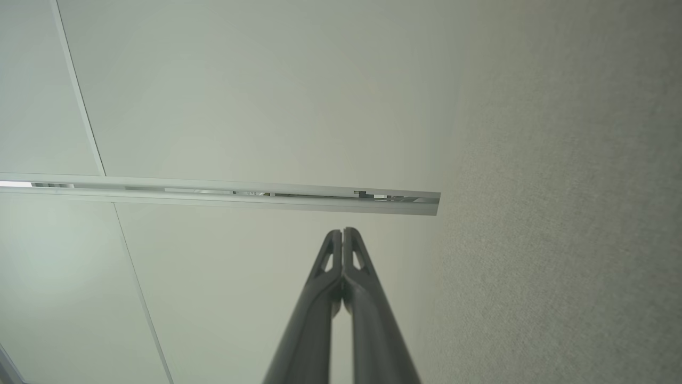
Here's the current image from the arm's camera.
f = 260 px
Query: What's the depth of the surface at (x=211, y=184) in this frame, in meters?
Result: about 0.721 meters
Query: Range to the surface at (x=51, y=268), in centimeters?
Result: about 81.9 centimeters
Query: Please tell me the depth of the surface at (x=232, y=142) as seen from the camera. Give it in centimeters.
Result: about 69.1 centimeters
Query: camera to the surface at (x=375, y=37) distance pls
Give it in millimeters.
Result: about 597 millimeters
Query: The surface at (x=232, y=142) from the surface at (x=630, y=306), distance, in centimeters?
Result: about 73.3 centimeters
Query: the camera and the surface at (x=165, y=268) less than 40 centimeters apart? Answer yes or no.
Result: no
